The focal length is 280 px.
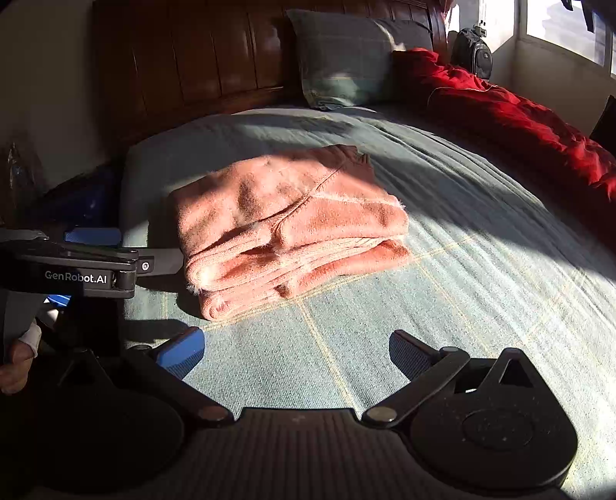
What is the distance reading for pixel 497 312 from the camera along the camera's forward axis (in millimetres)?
262

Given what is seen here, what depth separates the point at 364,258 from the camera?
0.983ft

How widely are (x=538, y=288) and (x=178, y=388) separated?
0.412 metres

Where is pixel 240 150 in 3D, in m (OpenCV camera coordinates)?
(-0.120, -0.240, 0.562)

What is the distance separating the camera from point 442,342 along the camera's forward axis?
9.62 inches

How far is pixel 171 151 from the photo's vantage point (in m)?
0.609

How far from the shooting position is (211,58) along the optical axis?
0.693 meters

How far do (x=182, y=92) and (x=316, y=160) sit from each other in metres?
0.628

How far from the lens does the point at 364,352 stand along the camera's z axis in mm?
244

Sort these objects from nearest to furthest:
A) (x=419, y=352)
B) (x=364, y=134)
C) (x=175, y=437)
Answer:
(x=175, y=437)
(x=419, y=352)
(x=364, y=134)

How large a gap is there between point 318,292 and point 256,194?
0.456ft

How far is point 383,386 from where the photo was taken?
220 mm

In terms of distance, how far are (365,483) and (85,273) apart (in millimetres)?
157

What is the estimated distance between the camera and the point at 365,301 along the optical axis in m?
0.283

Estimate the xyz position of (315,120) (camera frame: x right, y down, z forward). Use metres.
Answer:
(0.046, -0.389, 0.703)

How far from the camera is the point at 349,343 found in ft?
0.824

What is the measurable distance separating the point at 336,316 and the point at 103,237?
0.235m

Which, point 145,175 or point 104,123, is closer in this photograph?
point 145,175

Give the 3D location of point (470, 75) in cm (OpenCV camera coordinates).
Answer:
(70.2, -77.1, 81.9)

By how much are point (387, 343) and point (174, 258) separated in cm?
19.4

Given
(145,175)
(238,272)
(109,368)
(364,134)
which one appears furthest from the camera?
(364,134)

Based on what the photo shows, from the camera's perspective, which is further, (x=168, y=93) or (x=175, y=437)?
(x=168, y=93)

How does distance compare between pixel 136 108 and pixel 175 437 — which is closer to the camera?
pixel 175 437
